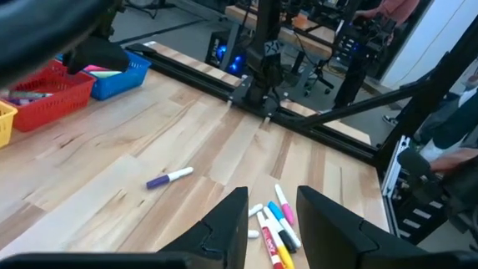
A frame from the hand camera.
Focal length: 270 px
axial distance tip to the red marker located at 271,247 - 0.222 m
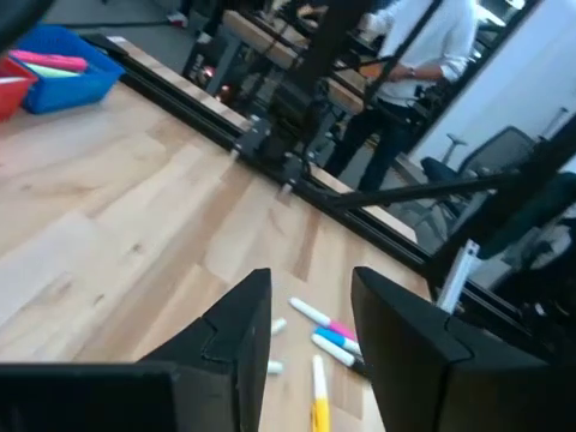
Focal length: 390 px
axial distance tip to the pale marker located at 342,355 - 0.255 m
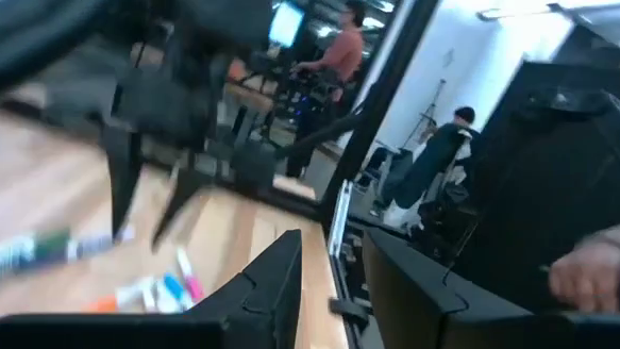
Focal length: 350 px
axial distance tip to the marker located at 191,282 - 0.249 m
